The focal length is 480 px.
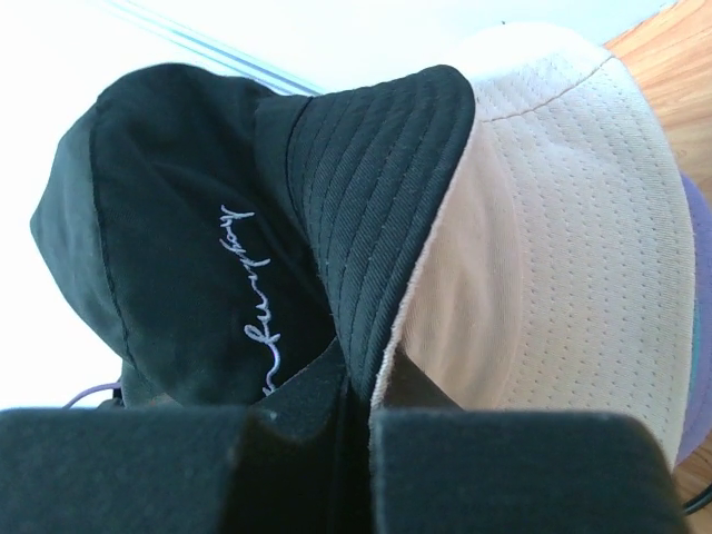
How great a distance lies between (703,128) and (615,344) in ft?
0.771

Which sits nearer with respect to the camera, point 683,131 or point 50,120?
point 683,131

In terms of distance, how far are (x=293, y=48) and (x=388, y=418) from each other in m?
0.843

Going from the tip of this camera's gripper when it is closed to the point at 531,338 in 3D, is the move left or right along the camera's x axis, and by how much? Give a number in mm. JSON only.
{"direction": "right", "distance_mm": 53}

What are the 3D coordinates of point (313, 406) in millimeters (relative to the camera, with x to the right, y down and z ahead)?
(-7, 23, 79)

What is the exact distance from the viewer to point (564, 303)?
15.4 cm

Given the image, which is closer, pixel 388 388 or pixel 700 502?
pixel 388 388

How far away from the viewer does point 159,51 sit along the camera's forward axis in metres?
0.892

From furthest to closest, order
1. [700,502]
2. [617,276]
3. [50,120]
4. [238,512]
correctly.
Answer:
[50,120]
[700,502]
[617,276]
[238,512]

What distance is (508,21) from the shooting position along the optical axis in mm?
480

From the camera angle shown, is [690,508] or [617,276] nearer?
[617,276]

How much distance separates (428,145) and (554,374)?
0.307 feet

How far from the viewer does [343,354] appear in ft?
0.351

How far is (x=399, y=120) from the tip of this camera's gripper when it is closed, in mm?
64

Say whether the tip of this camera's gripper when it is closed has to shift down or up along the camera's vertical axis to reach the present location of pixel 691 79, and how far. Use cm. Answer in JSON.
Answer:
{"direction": "up", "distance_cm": 15.3}

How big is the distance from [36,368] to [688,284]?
1029mm

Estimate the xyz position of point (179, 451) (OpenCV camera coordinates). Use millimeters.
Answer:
(-12, 12, 33)

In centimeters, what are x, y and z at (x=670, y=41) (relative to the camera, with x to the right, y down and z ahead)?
(24.8, -17.8, 35.6)

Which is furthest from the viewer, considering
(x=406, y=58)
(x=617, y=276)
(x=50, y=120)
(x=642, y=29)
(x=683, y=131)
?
(x=50, y=120)

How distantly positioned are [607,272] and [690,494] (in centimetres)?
15.8

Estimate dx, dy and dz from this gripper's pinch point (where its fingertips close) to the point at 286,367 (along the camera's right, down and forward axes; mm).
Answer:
(-27, 13, 3)

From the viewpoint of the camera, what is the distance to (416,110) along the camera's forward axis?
11.6cm

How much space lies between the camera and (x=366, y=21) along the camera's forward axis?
602 millimetres

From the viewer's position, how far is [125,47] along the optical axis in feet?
2.893

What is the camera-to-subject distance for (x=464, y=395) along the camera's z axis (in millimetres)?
153

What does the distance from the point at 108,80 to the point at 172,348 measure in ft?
2.963

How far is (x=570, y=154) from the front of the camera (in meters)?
0.157
